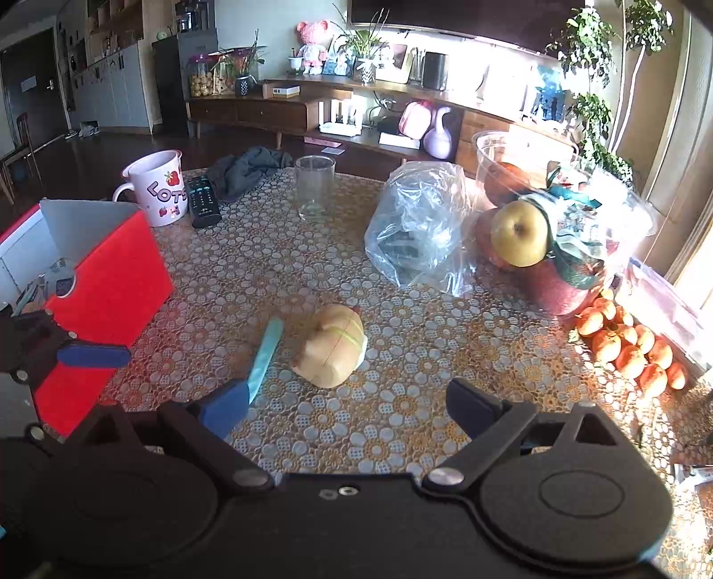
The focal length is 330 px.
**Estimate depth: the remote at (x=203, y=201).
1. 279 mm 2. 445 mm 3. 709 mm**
2

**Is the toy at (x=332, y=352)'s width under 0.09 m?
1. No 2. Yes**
2

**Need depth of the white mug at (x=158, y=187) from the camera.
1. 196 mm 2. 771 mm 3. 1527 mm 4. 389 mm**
4

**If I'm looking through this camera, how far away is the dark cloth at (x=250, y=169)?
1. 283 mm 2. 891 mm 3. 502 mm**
3

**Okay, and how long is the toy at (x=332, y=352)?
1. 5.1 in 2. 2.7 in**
2

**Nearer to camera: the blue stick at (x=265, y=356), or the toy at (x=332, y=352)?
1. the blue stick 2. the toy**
2

